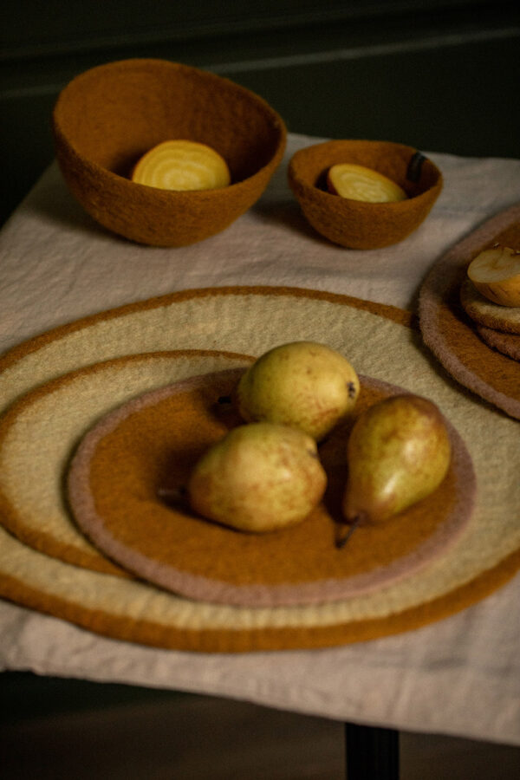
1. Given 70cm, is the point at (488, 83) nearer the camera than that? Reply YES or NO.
NO
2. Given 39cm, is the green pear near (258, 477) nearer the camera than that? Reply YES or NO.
NO
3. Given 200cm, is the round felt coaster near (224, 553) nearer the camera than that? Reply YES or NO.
YES
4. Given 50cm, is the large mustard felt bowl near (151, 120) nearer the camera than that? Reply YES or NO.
NO
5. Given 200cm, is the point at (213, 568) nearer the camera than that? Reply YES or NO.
YES
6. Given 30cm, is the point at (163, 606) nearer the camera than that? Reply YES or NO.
NO
